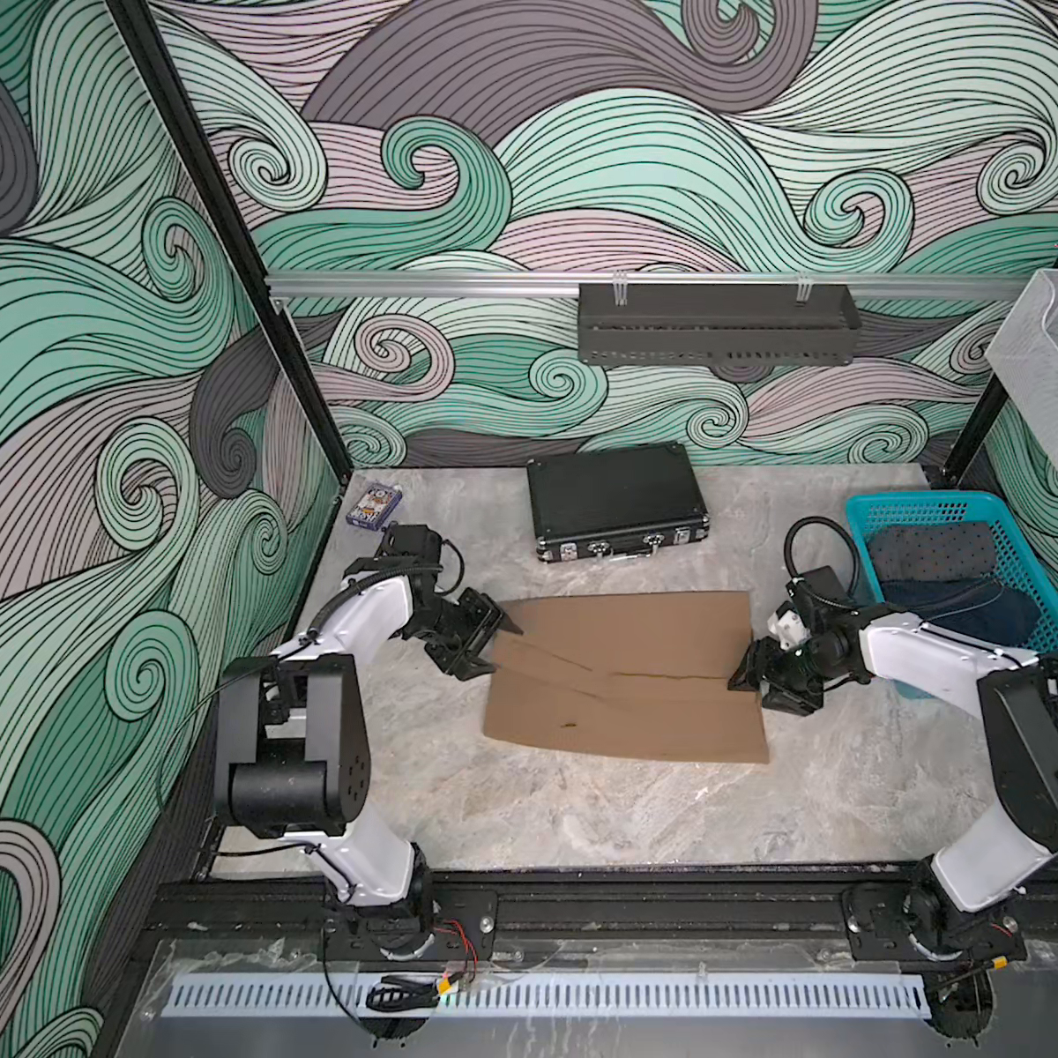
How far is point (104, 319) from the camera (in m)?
0.70
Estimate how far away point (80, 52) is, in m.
0.68
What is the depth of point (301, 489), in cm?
113.3
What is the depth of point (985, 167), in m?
0.86
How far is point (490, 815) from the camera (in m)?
0.84
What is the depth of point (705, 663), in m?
0.93
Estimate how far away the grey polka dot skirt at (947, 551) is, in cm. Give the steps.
Edges: (899, 551), (995, 551)
Actual span ~ 15.1 cm
Apparent span = 995 - 899 = 96 px
Focal length ~ 640 px
Depth = focal length * actual span / apparent span = 640 * 15.1 / 96 = 100.7 cm
